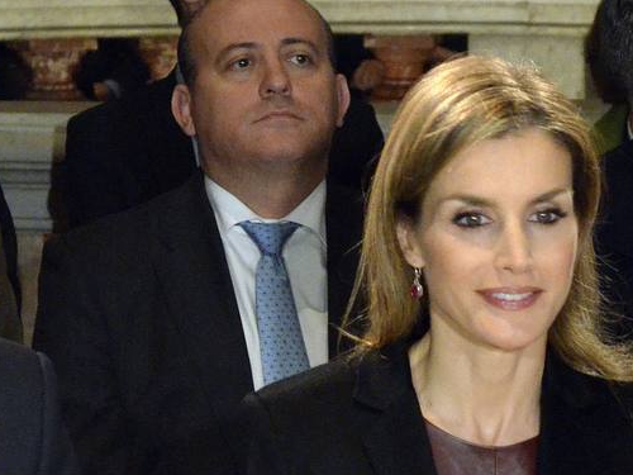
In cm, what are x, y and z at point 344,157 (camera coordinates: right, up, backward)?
(6, 16, -484)

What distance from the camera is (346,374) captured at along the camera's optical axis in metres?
2.92

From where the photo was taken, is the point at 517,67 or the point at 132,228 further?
the point at 132,228

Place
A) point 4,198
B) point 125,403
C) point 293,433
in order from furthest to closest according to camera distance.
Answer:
point 4,198 > point 125,403 > point 293,433

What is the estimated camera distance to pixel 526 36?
26.1ft

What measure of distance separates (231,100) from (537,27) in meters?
4.17

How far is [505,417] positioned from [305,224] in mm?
1022

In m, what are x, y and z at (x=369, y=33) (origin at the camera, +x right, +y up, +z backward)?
(0.18, 0.69, -8.00)

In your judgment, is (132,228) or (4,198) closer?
(132,228)

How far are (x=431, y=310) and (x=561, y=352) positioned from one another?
173 millimetres

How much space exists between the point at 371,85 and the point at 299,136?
3.50m

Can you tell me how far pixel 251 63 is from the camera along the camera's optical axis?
3.89m

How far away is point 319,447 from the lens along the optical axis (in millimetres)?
2845

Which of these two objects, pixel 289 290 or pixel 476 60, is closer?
pixel 476 60

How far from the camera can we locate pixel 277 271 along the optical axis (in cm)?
381

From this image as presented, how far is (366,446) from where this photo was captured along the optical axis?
2836 millimetres

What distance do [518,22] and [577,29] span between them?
0.68 ft

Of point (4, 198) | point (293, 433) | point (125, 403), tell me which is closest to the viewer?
point (293, 433)

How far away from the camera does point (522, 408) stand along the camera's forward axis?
290 cm

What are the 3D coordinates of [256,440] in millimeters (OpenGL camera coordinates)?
(-72, -243, -2874)

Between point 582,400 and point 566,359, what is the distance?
2.7 inches

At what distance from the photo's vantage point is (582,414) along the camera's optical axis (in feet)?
9.52

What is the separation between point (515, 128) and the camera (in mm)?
2840
